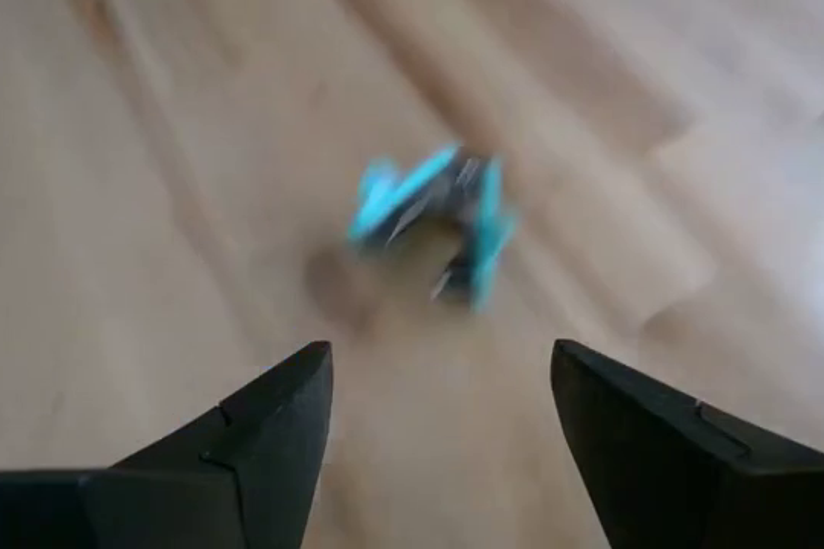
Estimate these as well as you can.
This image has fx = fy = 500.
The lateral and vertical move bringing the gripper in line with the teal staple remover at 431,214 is 0.1 centimeters left and 1.5 centimeters up.
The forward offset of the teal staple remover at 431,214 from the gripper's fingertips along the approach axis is 7.3 centimeters.
